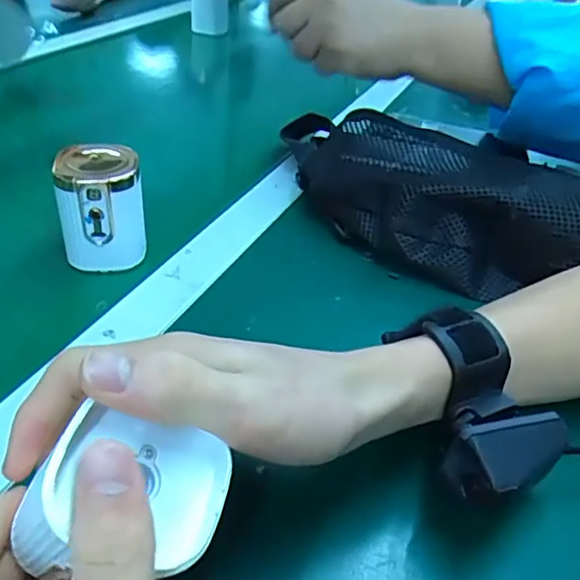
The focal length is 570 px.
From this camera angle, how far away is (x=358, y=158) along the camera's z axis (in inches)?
18.03

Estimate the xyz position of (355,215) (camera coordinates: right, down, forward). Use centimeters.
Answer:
(5.1, -5.7, 44.2)

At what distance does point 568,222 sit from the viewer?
0.385m

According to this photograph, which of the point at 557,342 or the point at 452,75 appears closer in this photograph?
the point at 557,342

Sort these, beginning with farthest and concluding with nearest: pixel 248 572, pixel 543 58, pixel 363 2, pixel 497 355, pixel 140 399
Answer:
pixel 363 2 → pixel 543 58 → pixel 497 355 → pixel 248 572 → pixel 140 399

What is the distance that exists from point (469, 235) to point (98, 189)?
25.1cm

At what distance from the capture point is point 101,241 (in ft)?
1.270

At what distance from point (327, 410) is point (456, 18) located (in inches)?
13.34

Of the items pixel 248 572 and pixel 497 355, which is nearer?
pixel 248 572

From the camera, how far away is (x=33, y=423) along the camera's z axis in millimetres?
218

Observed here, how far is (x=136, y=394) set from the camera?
0.584 ft

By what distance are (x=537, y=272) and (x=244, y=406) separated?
0.288 metres

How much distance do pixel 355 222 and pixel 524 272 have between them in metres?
0.127

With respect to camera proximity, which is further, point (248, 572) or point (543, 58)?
point (543, 58)

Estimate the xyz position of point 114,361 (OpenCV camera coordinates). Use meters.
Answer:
(-0.056, 0.022, 0.182)

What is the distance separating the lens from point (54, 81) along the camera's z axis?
101.3 centimetres

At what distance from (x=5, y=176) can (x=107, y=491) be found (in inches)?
27.35

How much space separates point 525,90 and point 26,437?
367 mm

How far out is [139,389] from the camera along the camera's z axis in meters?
0.178

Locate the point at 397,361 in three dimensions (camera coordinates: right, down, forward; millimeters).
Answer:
(46, 31, 247)

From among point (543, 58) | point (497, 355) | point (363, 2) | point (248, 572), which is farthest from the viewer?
point (363, 2)

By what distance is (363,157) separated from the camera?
0.457m

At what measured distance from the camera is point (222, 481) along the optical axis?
0.624 ft
